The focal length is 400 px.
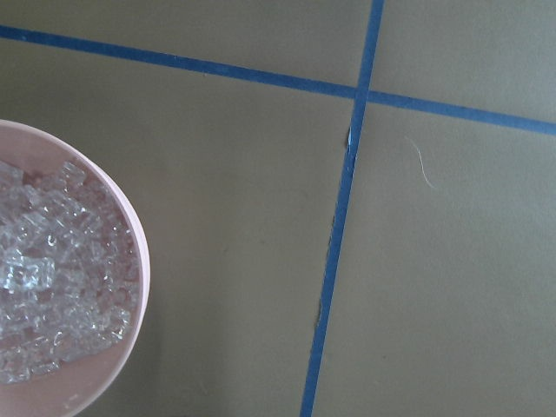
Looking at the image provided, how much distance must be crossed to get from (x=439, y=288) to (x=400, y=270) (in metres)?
0.038

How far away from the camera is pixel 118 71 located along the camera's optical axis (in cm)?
33.8

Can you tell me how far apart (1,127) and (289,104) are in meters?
0.208

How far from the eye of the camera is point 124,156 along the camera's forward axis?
34.1 centimetres

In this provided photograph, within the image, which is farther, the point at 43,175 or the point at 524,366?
the point at 524,366

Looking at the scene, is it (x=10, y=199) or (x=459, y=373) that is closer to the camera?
(x=10, y=199)

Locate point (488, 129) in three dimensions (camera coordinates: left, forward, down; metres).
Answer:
(-0.181, 0.347, -0.067)

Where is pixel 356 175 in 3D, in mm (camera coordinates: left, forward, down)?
(-67, 346, -28)

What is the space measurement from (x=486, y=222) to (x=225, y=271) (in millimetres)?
231

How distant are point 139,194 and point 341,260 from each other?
18.3 cm

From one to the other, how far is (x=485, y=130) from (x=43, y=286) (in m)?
0.380

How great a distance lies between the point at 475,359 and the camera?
0.355 m

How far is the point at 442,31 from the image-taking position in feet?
1.122

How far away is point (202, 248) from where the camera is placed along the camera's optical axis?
1.134 feet

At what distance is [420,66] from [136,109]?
0.799 ft

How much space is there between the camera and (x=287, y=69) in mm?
341

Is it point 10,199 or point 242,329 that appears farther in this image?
point 242,329

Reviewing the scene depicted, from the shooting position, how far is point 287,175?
34.5 cm

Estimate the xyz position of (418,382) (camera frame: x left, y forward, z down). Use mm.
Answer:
(-123, 355, 155)

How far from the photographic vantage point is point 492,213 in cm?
35.0

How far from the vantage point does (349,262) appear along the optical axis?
34.9 cm
